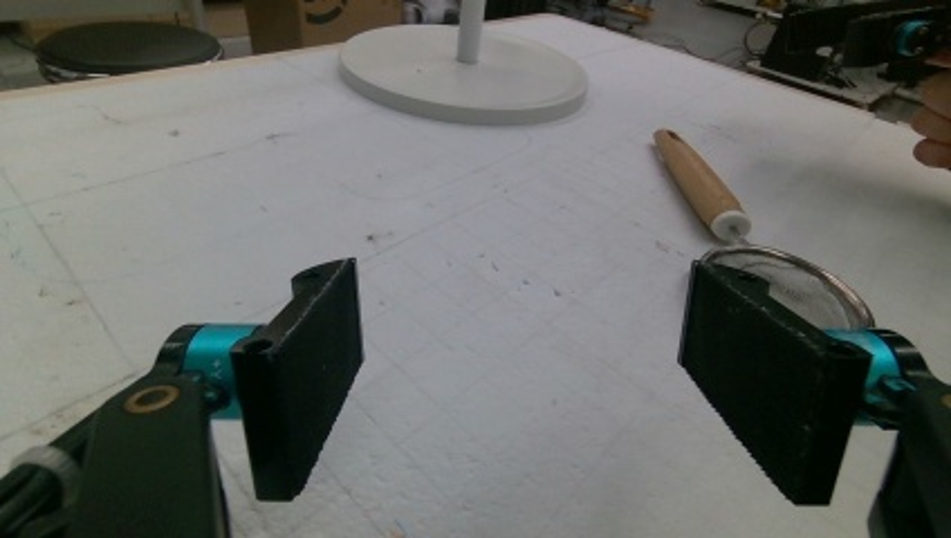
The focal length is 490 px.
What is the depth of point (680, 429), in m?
0.169
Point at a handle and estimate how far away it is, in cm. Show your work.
Pixel: (714, 205)
Opposite edges: (687, 196), (715, 173)
Span in pixels = √((715 − 687)² + (196 − 173)²) = 36 px
True span ≈ 2.0 cm
Distance = focal length × true span ÷ span in pixels = 490 × 2.0 ÷ 36 = 27.2 cm
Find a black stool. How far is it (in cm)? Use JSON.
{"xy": [104, 50], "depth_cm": 92.0}
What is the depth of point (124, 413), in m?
0.059
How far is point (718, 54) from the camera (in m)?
3.138
